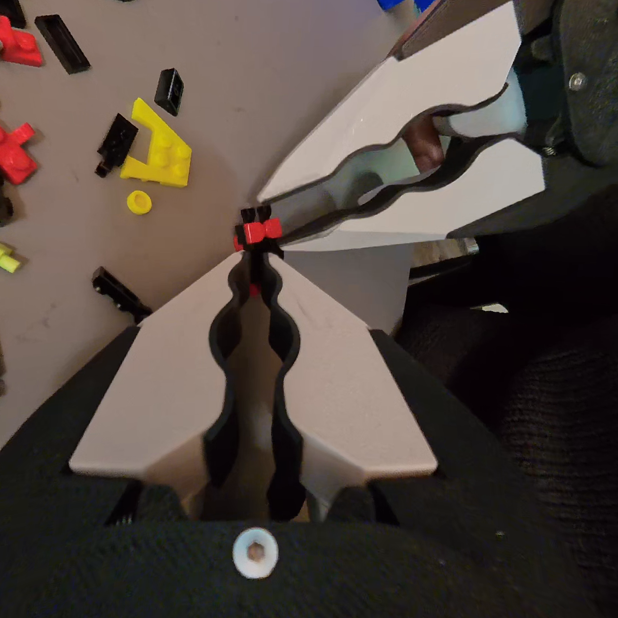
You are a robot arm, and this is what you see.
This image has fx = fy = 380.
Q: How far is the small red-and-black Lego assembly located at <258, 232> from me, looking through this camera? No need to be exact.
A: 15cm.
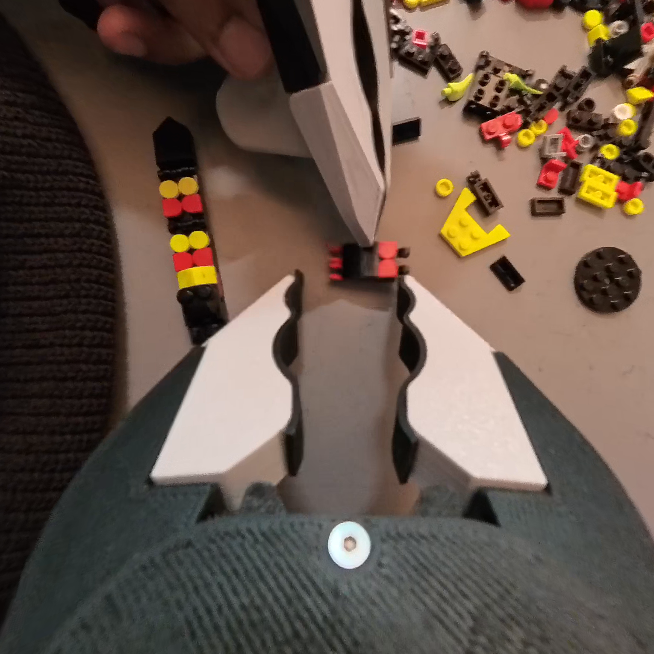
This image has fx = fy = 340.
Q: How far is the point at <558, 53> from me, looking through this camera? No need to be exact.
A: 16cm.
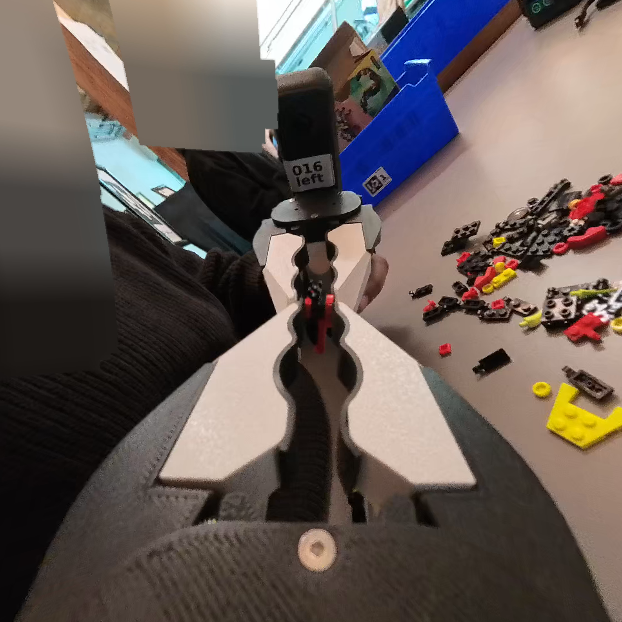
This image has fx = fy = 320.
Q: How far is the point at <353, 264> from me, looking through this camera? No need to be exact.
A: 20cm.
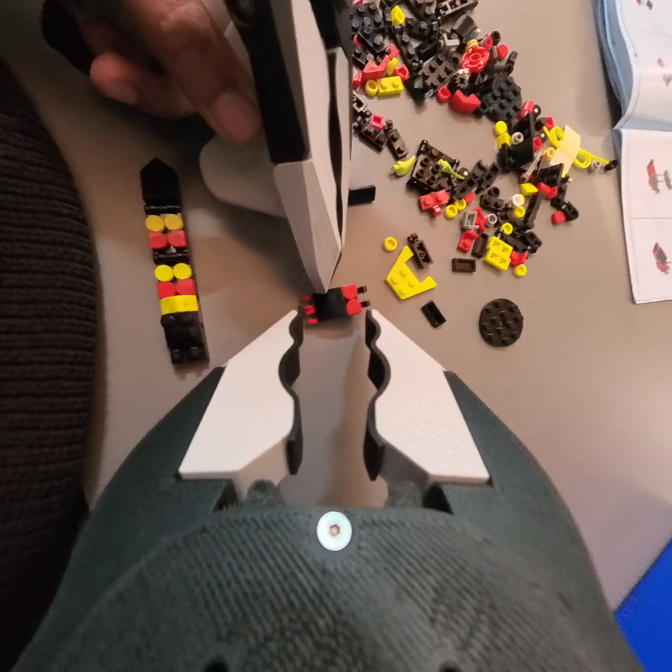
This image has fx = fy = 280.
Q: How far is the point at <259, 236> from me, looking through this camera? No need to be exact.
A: 16cm.
